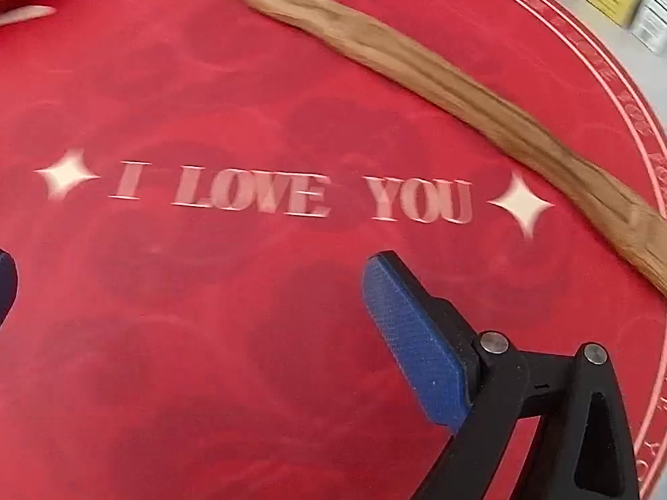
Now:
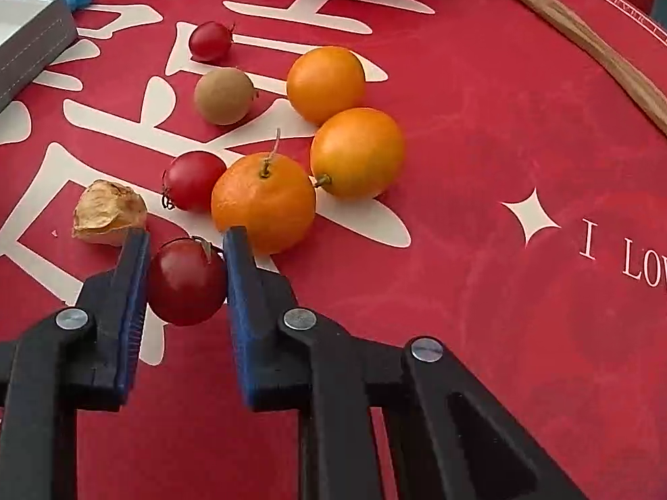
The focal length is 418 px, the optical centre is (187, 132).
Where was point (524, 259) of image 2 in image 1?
[46, 216]
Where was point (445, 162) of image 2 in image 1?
[5, 149]
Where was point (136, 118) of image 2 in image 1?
out of view
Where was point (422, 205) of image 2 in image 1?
out of view
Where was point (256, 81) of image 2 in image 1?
out of view
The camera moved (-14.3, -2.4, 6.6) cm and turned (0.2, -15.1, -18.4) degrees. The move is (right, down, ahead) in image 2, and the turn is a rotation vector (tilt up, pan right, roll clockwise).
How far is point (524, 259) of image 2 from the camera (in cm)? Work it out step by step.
Same point in image 1: (46, 216)
Lens distortion: too large to triangulate
Depth by eye ~ 11.1 cm
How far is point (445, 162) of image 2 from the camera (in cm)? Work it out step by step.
Same point in image 1: (5, 149)
Lens distortion: too large to triangulate
Depth by eye ~ 14.8 cm
